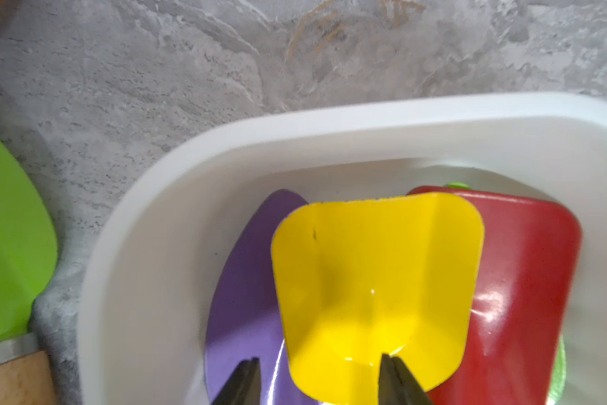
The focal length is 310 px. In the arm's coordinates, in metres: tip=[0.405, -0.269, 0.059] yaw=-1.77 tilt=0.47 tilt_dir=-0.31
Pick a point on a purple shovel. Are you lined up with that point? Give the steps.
Purple shovel: pixel (243, 329)
Spot straight below the gripper: (316, 336)
Error right in the picture ~ -0.028 m
Error up in the picture ~ 0.002 m
Picture right, in the arm's axes = (cos(yaw), sin(yaw)) = (cos(-1.77), sin(-1.77)) = (-0.198, -0.980)
Picture up, in the arm's axes = (-sin(yaw), cos(yaw)) = (0.980, -0.198)
Move = error right * picture right + error up * picture up = -0.028 * (-0.198, -0.980) + 0.002 * (0.980, -0.198) = (0.008, 0.027) m
Target = tip + move = (0.405, -0.269) + (0.008, 0.027) = (0.413, -0.242) m
Length of the move = sqrt(0.008**2 + 0.027**2) = 0.028 m
Lined up (within 0.02 m)? 0.028 >= 0.02, so no
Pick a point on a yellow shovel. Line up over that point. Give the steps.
Yellow shovel: pixel (374, 264)
Spot straight below the gripper: (316, 336)
Error right in the picture ~ 0.021 m
Error up in the picture ~ 0.026 m
Picture right, in the arm's axes = (cos(yaw), sin(yaw)) = (cos(-1.77), sin(-1.77)) = (-0.198, -0.980)
Picture up, in the arm's axes = (-sin(yaw), cos(yaw)) = (0.980, -0.198)
Move = error right * picture right + error up * picture up = 0.021 * (-0.198, -0.980) + 0.026 * (0.980, -0.198) = (0.021, -0.026) m
Target = tip + move = (0.405, -0.269) + (0.021, -0.026) = (0.426, -0.295) m
Length of the move = sqrt(0.021**2 + (-0.026)**2) = 0.033 m
Lined up before moving (within 0.02 m)? 0.033 >= 0.02, so no
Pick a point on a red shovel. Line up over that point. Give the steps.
Red shovel: pixel (496, 393)
Spot straight below the gripper: (316, 336)
Error right in the picture ~ 0.072 m
Error up in the picture ~ -0.025 m
Picture right, in the arm's axes = (cos(yaw), sin(yaw)) = (cos(-1.77), sin(-1.77)) = (-0.198, -0.980)
Picture up, in the arm's axes = (-sin(yaw), cos(yaw)) = (0.980, -0.198)
Move = error right * picture right + error up * picture up = 0.072 * (-0.198, -0.980) + (-0.025) * (0.980, -0.198) = (-0.039, -0.066) m
Target = tip + move = (0.405, -0.269) + (-0.039, -0.066) = (0.366, -0.335) m
Length of the move = sqrt((-0.039)**2 + (-0.066)**2) = 0.077 m
Lined up before moving (within 0.02 m)? 0.077 >= 0.02, so no
